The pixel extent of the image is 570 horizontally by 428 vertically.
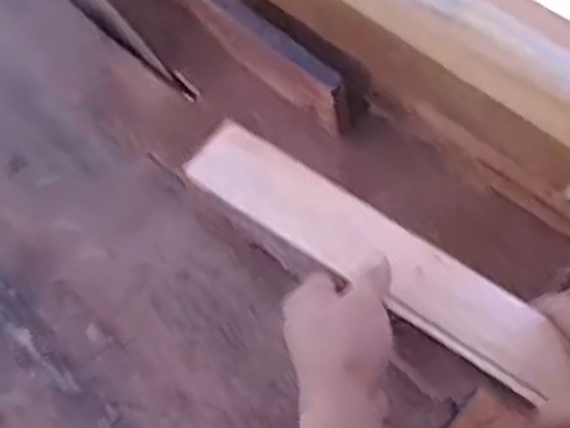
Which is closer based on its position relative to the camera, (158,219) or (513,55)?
(513,55)

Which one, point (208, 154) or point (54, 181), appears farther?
point (54, 181)

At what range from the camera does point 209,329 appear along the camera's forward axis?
698mm

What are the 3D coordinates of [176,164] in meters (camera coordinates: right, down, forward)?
(-0.096, -0.044, 0.749)

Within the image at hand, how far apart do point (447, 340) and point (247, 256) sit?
0.20 meters

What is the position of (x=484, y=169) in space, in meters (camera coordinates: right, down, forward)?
(0.165, -0.036, 0.680)

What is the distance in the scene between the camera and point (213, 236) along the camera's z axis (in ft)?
2.38

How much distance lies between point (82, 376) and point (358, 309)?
270 mm

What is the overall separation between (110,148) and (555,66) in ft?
1.29

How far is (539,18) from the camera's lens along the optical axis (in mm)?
650

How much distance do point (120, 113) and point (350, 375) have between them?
0.38m

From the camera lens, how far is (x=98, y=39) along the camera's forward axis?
2.663 feet

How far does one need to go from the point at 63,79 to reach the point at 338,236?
1.095 ft

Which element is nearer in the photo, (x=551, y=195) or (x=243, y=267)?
(x=551, y=195)

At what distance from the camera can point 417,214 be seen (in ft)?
2.35

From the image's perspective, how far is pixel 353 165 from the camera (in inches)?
28.78

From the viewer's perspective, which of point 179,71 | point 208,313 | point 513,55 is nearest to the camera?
point 513,55

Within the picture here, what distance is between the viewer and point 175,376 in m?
0.69

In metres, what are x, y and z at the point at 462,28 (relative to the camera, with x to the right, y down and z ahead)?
(0.137, -0.144, 0.641)

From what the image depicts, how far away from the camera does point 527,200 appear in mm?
675

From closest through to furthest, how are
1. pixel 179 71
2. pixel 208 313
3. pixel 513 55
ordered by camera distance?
pixel 513 55 → pixel 208 313 → pixel 179 71

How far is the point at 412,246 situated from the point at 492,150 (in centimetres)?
11.5

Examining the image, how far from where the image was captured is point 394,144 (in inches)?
28.94
